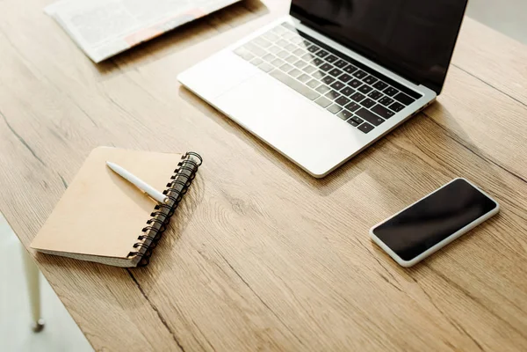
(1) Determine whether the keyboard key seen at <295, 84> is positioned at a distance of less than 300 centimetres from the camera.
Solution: yes
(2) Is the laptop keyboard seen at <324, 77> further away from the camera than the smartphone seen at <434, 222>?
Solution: yes
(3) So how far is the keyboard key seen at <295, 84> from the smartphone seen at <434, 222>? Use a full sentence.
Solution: Measured in 3D, the distance from the keyboard key seen at <295, 84> to the smartphone seen at <434, 222> is 314 millimetres.
